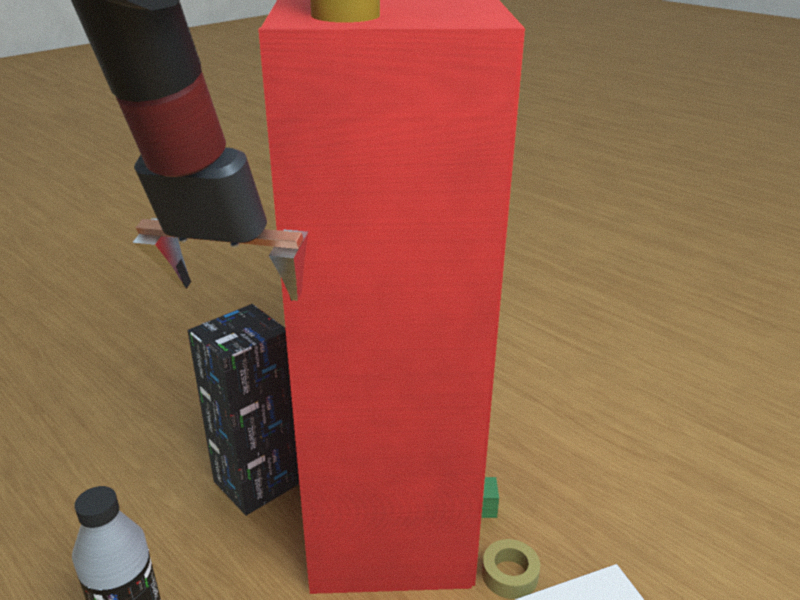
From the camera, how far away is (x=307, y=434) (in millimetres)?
583

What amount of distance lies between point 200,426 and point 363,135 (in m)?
0.539

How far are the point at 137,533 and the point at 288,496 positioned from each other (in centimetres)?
22.3

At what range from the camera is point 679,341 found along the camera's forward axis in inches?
40.98

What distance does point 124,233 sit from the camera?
1.325 m

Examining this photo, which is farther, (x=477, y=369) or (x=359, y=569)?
(x=359, y=569)

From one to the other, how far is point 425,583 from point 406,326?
287 mm

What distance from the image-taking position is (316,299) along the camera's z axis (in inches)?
20.42

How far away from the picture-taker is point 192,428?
0.879 metres

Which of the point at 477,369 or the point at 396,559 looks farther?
the point at 396,559

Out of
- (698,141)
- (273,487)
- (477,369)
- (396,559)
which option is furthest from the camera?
(698,141)

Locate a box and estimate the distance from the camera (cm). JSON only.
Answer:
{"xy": [246, 405], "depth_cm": 70.1}

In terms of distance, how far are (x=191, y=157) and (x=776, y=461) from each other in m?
0.750

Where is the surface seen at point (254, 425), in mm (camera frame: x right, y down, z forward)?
(-142, 123, 719)

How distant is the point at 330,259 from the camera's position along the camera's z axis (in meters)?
0.503

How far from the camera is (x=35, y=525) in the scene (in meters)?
0.752

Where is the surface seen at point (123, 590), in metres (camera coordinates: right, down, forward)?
(-0.216, 0.227, 0.576)

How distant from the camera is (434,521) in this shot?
641 mm
